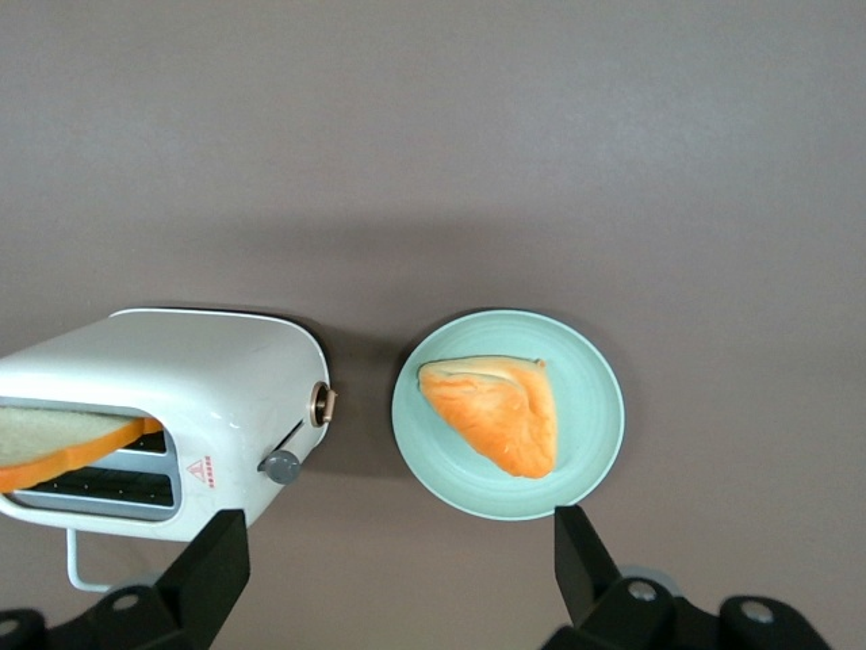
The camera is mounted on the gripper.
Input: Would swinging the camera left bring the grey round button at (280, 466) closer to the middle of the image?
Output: Yes
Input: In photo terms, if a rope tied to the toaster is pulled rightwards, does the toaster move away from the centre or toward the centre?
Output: Toward the centre
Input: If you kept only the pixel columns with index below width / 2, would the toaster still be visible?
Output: Yes
